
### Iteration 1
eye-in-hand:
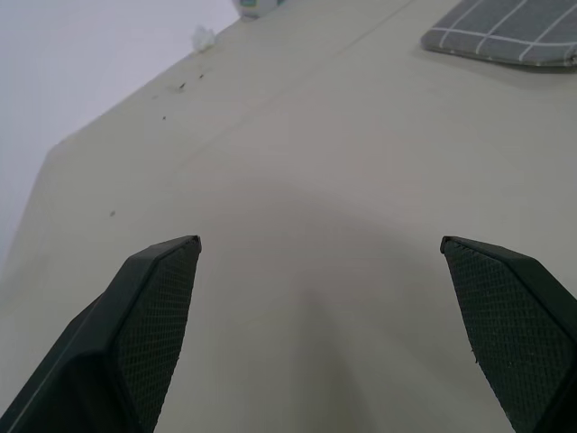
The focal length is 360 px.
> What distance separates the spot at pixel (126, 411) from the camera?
6.0 centimeters
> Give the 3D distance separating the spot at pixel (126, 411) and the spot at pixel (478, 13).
31.9 centimeters
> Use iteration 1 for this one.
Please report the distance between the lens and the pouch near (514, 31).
22.9 centimeters
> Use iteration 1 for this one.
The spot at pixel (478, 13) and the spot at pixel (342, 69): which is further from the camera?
the spot at pixel (342, 69)

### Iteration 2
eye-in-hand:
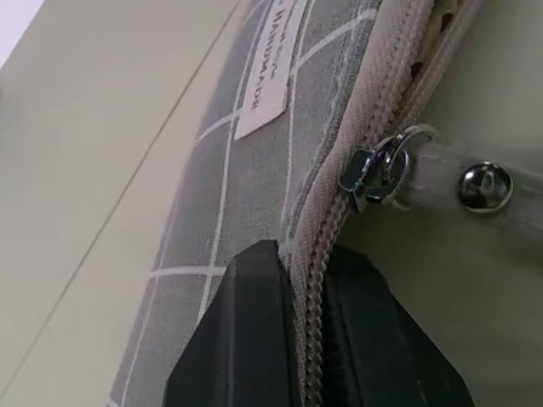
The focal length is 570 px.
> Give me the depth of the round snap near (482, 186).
7.7 centimeters
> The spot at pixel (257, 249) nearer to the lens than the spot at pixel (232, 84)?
yes
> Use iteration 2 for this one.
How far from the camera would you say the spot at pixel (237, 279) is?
7.7 centimeters
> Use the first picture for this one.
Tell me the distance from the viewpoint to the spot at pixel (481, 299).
8.3 centimeters
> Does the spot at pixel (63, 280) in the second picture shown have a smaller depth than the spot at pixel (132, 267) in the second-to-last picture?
no
